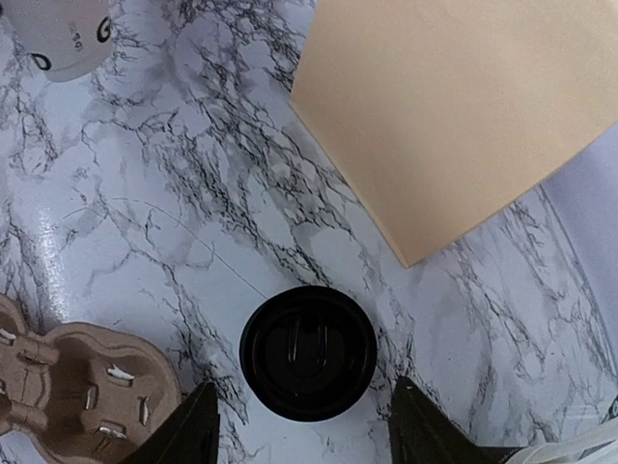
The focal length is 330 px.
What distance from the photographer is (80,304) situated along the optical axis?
0.702 feet

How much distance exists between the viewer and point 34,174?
240mm

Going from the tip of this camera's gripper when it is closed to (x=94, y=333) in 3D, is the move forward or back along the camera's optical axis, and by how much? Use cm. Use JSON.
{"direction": "forward", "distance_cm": 8.0}

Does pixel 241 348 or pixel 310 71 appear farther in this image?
pixel 310 71

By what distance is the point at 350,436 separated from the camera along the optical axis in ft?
0.740

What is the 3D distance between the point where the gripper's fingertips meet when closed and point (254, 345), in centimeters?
12.3

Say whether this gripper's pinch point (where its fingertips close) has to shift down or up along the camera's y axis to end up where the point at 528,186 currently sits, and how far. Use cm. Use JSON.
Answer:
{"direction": "up", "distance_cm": 7.7}

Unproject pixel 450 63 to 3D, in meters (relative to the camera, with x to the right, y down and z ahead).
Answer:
(0.087, -0.097, 0.164)

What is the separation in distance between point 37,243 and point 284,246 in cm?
21.6

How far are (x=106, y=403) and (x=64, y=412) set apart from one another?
1.34 inches

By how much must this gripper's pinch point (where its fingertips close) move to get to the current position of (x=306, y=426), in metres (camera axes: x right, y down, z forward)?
(0.003, 0.097, 0.129)

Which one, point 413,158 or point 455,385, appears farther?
point 455,385

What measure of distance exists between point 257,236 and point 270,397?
0.130 meters

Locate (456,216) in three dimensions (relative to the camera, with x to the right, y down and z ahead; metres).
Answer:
(0.109, -0.010, 0.217)

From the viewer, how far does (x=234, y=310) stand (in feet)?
0.805

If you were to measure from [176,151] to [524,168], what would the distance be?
0.904 feet

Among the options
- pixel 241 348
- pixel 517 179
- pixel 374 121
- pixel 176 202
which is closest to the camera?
pixel 517 179

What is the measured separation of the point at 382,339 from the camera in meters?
0.264

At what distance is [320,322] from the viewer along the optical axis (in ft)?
0.754

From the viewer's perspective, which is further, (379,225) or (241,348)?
(379,225)

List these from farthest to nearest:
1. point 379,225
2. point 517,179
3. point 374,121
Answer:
point 379,225
point 374,121
point 517,179

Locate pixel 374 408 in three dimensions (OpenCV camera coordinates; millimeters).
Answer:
(59, 144, 239)

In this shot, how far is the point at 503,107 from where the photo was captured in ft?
0.491

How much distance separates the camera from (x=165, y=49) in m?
0.336

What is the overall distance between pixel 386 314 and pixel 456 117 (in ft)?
0.559

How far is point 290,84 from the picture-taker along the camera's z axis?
35.5cm

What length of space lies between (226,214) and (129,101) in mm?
167
